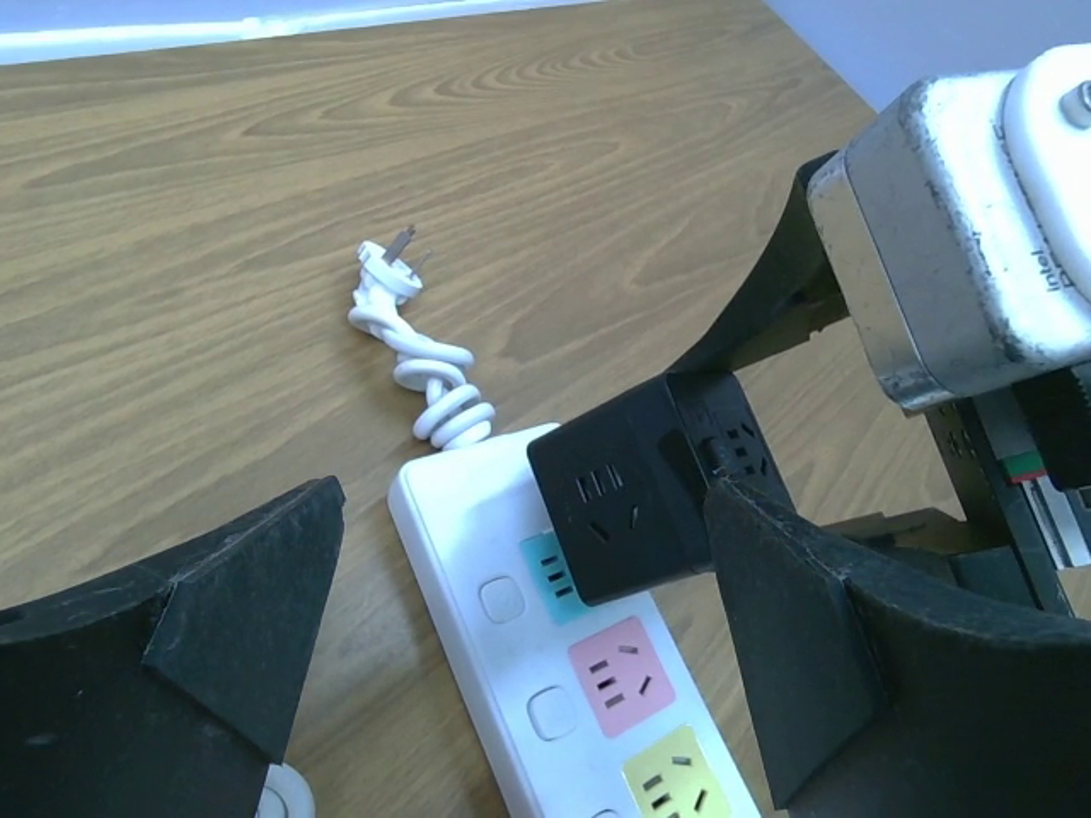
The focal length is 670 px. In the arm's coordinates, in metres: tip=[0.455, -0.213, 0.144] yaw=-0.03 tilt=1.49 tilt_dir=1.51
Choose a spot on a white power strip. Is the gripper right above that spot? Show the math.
White power strip: pixel (597, 728)
Where the gripper would land: (414, 640)
Offset right in the picture ~ 0.062 m
Offset up in the picture ~ -0.031 m
Picture right, in the arm's axes = (cos(yaw), sin(yaw)) = (cos(-0.03), sin(-0.03)) = (1.000, -0.030)
Picture up, in the arm's axes = (-sin(yaw), cos(yaw)) = (0.030, 1.000)
Move = offset right * picture right + offset up * picture up = 0.062 * (1.000, -0.030) + (-0.031) * (0.030, 1.000) = (0.061, -0.033) m
New position = tip + move = (0.455, -0.213) + (0.061, -0.033) = (0.516, -0.246) m
Distance to move = sqrt(0.061**2 + (-0.033)**2) = 0.069 m
Lined up (within 0.02 m)? 0.069 >= 0.02, so no
